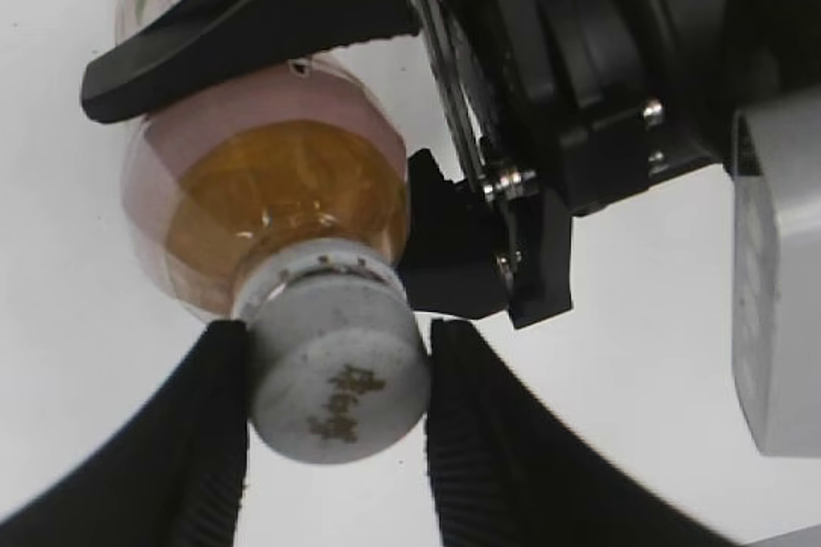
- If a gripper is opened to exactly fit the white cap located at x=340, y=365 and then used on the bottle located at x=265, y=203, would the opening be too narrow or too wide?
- Too narrow.
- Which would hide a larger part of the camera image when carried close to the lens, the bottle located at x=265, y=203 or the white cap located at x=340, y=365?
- The bottle.
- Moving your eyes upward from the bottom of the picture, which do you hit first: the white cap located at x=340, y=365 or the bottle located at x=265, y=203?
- The white cap.
